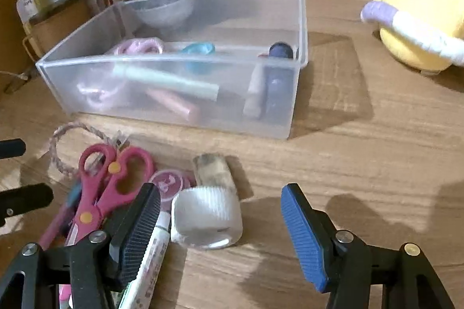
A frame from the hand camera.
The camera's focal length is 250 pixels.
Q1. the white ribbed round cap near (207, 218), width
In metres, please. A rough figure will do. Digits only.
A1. 0.04

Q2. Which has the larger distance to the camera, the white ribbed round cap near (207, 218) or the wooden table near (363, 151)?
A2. wooden table

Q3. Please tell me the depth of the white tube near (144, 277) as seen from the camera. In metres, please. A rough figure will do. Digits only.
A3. 0.11

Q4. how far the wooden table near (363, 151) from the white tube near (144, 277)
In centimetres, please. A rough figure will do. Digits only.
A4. 18

